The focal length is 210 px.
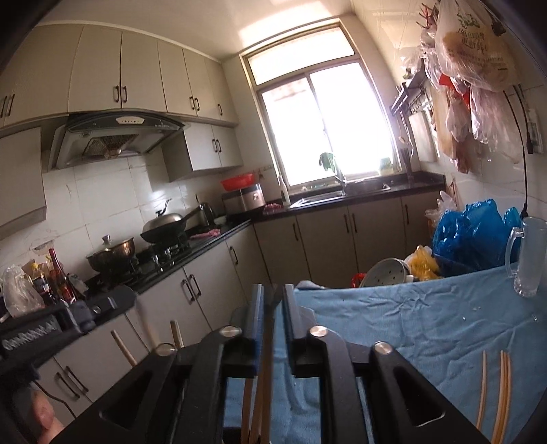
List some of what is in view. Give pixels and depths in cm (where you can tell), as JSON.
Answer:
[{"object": "steamer lid", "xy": [386, 273], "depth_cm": 74.7}, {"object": "blue cloth", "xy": [410, 328], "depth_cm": 28.9}, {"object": "chopstick", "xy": [266, 379]}, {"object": "glass mug", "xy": [528, 256]}]

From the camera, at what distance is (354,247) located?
137.3cm

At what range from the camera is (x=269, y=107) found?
1920 mm

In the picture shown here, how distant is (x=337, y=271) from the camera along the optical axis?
1.49 meters

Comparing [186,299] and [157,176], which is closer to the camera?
[186,299]

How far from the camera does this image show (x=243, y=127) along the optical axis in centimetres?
196.5

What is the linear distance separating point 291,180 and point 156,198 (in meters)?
1.31

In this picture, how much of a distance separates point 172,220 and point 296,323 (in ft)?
4.00

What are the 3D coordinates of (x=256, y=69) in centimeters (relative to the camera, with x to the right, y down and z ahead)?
(-14.2, -185.2, 178.9)

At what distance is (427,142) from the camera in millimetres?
1019

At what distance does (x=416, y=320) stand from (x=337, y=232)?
1120mm

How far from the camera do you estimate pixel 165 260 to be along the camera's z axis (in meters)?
1.02

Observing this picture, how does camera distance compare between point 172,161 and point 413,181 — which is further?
point 172,161

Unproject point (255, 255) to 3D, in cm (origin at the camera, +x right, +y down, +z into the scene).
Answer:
(-10.4, 15.2, 161.1)

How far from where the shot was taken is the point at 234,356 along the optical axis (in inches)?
2.62

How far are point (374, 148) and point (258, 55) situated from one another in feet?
5.40

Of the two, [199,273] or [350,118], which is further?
[350,118]

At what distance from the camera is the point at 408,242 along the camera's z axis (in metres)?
1.19
